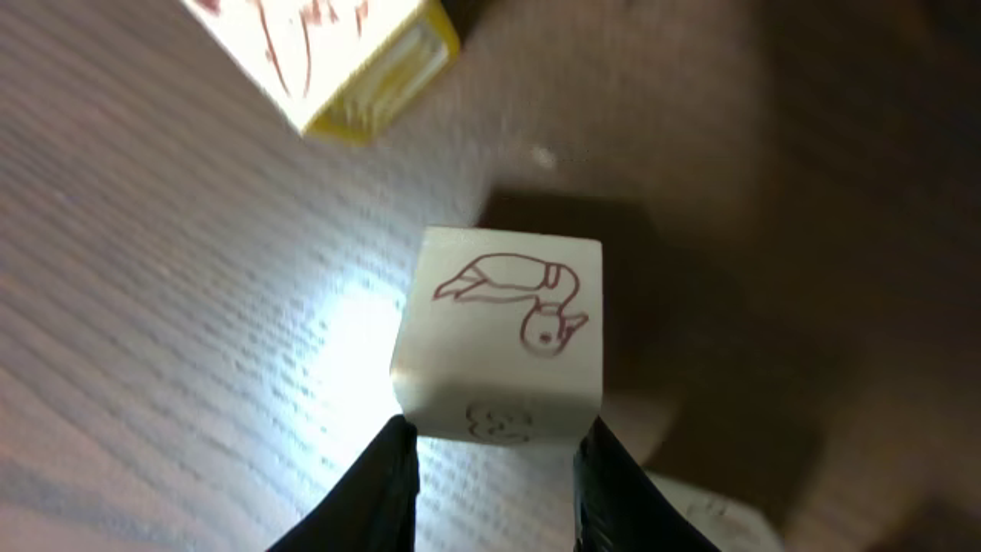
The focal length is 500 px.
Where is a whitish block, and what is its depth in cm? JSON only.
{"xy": [498, 350], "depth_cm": 7.6}
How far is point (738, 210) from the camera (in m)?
0.100
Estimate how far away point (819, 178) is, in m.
0.097
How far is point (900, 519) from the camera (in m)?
0.106
